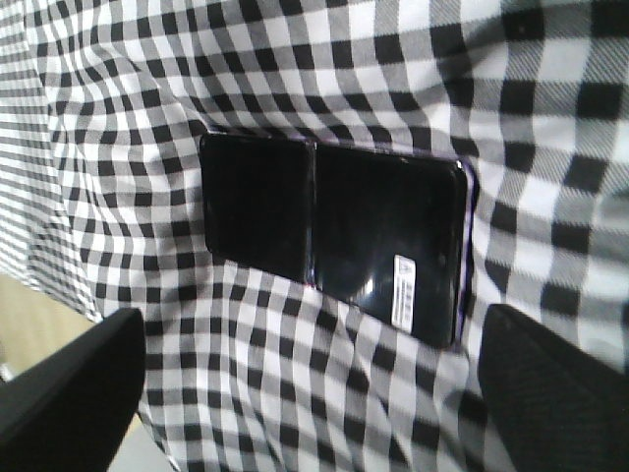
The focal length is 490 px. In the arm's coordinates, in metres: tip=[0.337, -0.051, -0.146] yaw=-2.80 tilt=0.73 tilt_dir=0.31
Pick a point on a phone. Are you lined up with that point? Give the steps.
Phone: at (334, 237)
Spot straight below the gripper: (473, 243)
Offset right in the image ≈ -0.069 m
Offset up in the image ≈ -0.018 m
Image right, in the arm's axes = (cos(yaw), sin(yaw)) = (cos(-2.80), sin(-2.80)) = (-0.942, -0.335)
Image up, in the arm's axes = (-sin(yaw), cos(yaw)) = (0.335, -0.942)
Move = offset right × image right + offset up × image up = -0.069 × (-0.942, -0.335) + (-0.018) × (0.335, -0.942) = (0.059, 0.040) m
New position = tip + move = (0.337, -0.051) + (0.059, 0.040) = (0.396, -0.011) m
Length of the move = √(0.059² + 0.040²) = 0.071 m
Lined up (within 0.02 m)? 0.071 ≥ 0.02, so no
